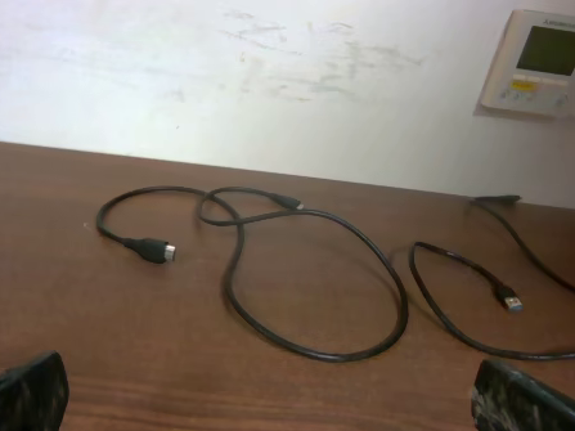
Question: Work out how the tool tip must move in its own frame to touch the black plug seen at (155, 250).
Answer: The gripper should go 11.4 cm left, 11.1 cm down and 28.0 cm forward.

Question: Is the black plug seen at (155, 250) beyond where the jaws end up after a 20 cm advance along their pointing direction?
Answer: yep

